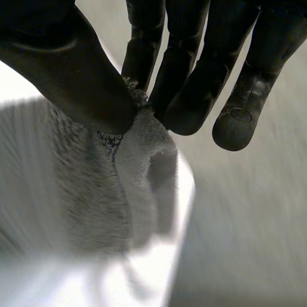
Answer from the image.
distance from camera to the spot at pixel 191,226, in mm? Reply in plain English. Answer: Relative to the camera, the spot at pixel 191,226 sits at a depth of 694 mm.
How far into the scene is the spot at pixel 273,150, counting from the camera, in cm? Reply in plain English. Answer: The spot at pixel 273,150 sits 57.1 cm from the camera.
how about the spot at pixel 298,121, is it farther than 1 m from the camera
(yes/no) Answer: No
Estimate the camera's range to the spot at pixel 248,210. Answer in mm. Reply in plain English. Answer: Relative to the camera, the spot at pixel 248,210 sits at a depth of 633 mm.
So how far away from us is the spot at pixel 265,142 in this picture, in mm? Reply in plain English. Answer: The spot at pixel 265,142 appears at a camera distance of 570 mm.
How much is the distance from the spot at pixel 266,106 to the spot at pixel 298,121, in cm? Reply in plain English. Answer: The spot at pixel 298,121 lies at a distance from the spot at pixel 266,106 of about 7.1 cm.
